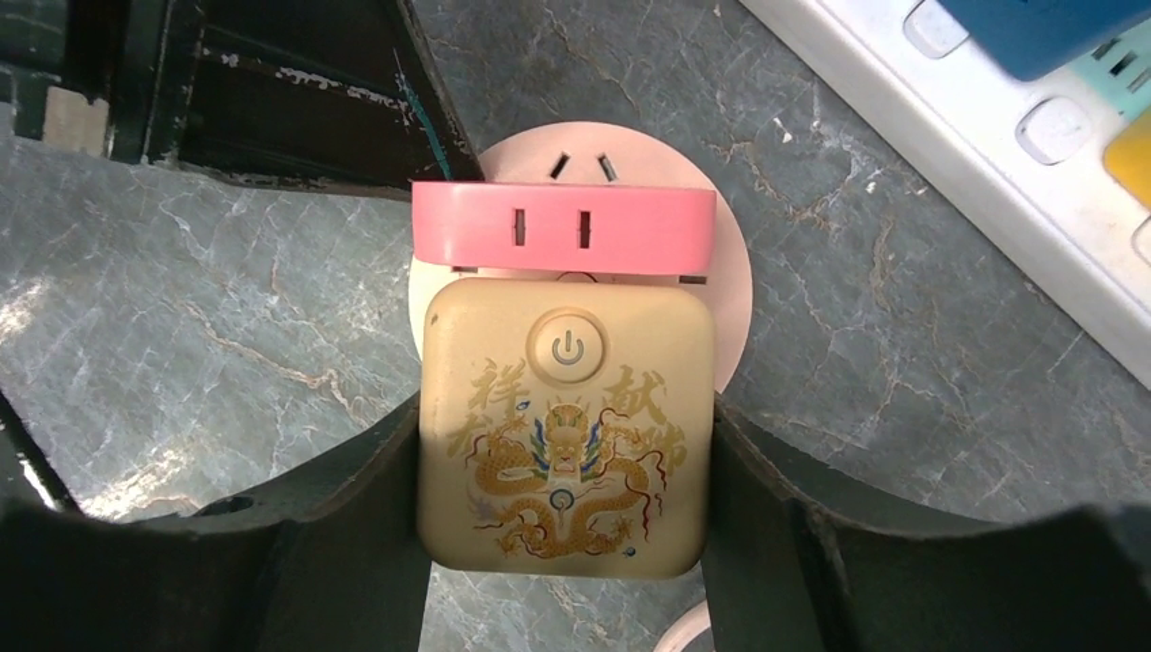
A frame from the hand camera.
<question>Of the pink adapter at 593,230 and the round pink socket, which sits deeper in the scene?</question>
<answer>the round pink socket</answer>
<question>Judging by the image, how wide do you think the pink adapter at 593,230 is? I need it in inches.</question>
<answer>0.7 inches</answer>
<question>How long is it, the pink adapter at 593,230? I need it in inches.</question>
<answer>2.5 inches</answer>
